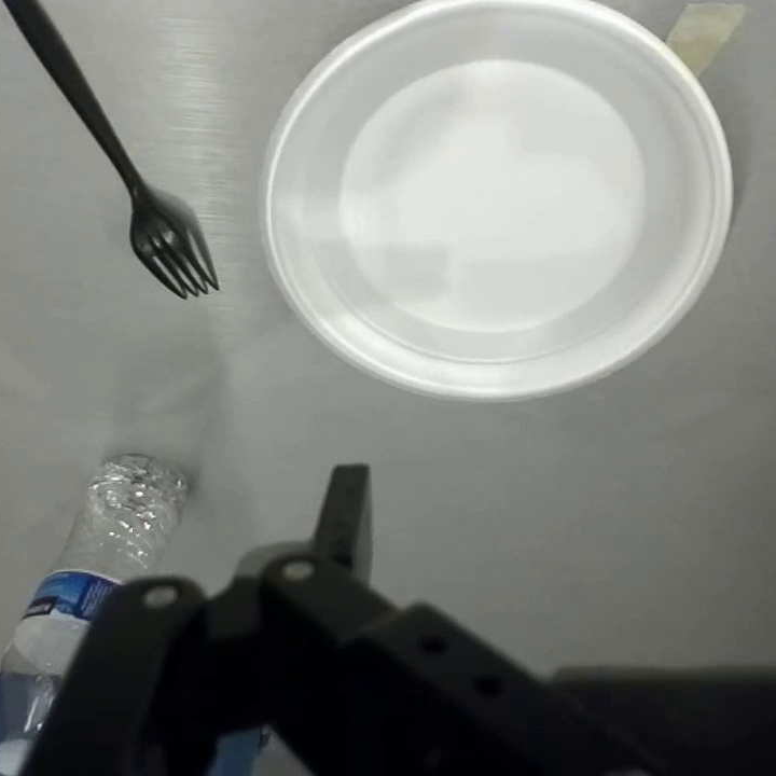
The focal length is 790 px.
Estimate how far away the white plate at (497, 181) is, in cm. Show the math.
True span ≈ 21.8 cm
Opposite edges: (263, 199), (731, 199)
Apparent span = 731 - 263 = 468 px
Distance = focal length × true span / apparent span = 790 × 21.8 / 468 = 36.8 cm
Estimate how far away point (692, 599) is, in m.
0.620
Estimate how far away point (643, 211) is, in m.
0.390
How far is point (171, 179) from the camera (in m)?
0.400
